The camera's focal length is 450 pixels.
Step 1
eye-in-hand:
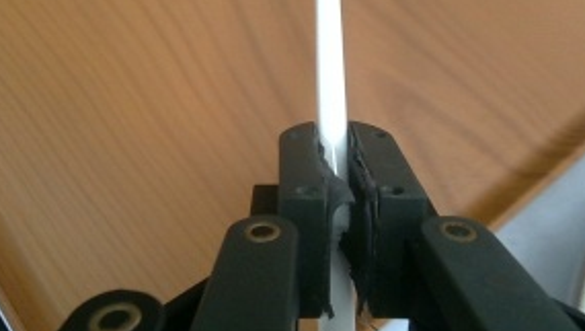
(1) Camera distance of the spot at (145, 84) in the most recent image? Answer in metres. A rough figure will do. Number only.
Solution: 0.16
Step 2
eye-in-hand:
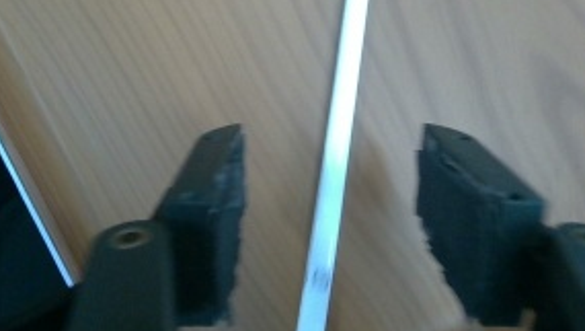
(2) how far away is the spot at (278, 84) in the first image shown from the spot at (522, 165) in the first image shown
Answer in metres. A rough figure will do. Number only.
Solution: 0.09
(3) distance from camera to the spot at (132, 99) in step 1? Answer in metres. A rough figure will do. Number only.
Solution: 0.16
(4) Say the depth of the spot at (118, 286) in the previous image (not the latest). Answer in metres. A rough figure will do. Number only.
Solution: 0.15
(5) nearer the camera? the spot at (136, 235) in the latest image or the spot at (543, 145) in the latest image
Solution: spot at (136, 235) in the latest image
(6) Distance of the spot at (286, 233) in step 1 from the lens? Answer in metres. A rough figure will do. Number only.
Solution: 0.07
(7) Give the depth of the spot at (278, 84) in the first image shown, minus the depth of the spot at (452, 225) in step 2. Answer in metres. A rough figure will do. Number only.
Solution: 0.08
